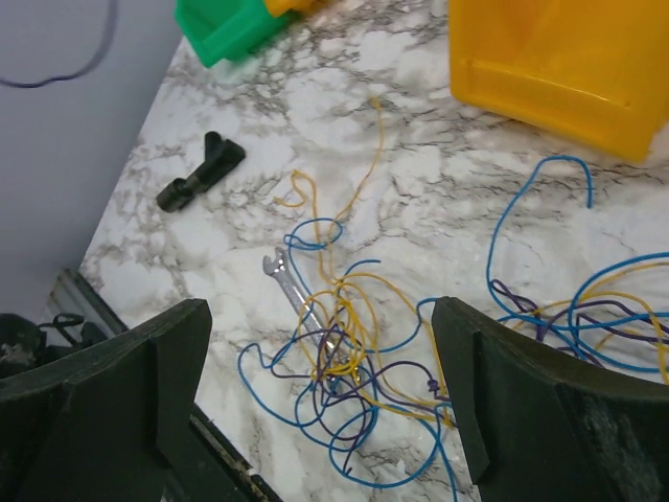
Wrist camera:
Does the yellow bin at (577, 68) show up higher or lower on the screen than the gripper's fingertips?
higher
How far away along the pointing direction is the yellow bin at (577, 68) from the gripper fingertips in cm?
15.7 centimetres
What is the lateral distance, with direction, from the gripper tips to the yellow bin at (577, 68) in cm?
15.0 centimetres to the right
